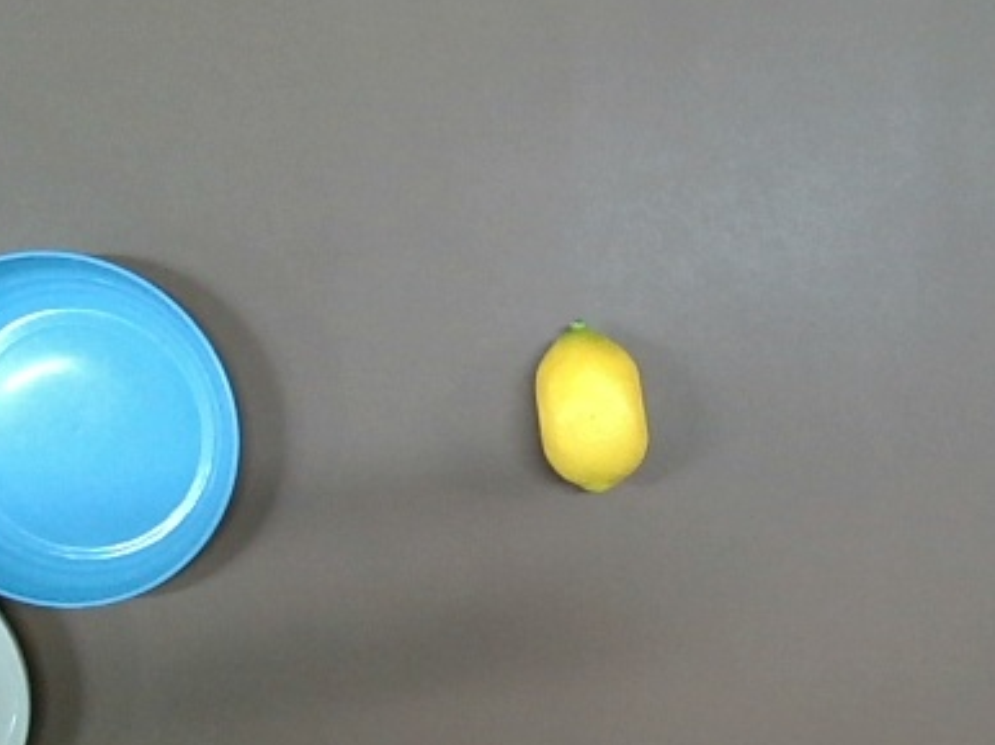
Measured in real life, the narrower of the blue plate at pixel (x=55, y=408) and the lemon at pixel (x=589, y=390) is the lemon.
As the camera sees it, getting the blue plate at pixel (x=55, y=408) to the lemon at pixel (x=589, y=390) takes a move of 30.2 cm right, 0.6 cm up and 4.0 cm back.
